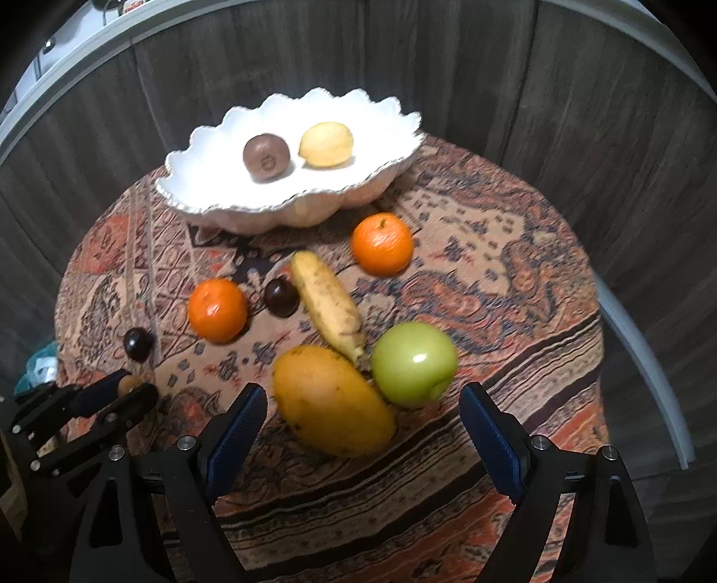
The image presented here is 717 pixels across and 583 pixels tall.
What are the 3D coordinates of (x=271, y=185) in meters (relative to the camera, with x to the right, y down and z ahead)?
(-0.101, -0.136, 0.274)

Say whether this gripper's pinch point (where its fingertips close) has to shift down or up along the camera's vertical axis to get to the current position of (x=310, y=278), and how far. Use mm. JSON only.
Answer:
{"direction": "up", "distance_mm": 57}

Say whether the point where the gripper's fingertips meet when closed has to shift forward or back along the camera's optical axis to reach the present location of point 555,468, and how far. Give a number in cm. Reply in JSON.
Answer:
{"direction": "back", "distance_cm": 7.5}

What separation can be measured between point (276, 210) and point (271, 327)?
0.08m

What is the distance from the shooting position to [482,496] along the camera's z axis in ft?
0.41

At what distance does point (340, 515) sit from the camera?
0.12 meters

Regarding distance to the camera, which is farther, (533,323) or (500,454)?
(533,323)

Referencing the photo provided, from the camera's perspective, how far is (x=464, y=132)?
35.0 cm

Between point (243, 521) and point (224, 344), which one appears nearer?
point (243, 521)

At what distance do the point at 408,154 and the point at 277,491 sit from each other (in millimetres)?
270

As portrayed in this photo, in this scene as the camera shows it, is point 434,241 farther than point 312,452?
Yes

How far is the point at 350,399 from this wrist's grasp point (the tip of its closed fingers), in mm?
14

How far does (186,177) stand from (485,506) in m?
0.40

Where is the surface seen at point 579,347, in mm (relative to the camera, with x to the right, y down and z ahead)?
(175, 32, 172)

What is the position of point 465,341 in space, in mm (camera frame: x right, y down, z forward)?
(71, 23, 183)

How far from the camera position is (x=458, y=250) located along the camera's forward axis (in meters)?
0.22

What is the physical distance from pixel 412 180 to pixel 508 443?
0.27 m

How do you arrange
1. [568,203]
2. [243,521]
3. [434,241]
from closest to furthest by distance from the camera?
1. [243,521]
2. [434,241]
3. [568,203]

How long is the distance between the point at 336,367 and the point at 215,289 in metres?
0.10

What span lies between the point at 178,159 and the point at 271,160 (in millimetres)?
123

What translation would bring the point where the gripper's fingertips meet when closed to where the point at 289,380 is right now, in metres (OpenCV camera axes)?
(-0.040, 0.002, 0.011)

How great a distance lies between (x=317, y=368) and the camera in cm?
14.2

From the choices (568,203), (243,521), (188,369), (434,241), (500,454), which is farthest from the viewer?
(568,203)

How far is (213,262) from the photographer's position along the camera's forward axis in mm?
227

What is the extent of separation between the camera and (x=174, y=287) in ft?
0.69

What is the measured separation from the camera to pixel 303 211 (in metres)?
0.18

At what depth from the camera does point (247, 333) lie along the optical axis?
0.19m
